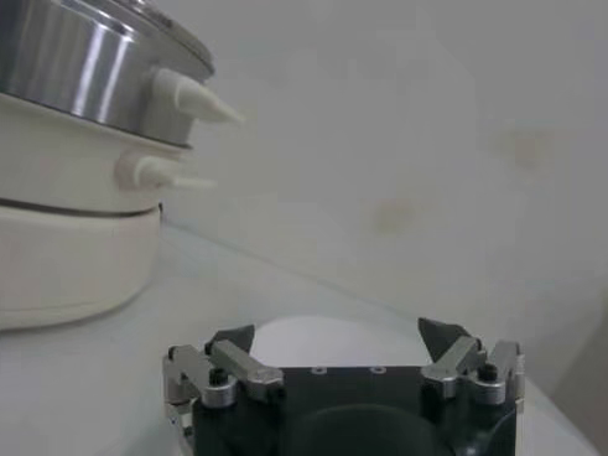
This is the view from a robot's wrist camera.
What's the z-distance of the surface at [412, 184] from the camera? Maybe 642 millimetres.
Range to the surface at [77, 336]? Roughly 304 millimetres from the viewpoint.
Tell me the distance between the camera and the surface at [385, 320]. Around 594 millimetres.
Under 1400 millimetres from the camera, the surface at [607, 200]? Yes
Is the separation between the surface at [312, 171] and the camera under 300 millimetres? No
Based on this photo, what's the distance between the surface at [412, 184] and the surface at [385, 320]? Somewhere around 217 millimetres.
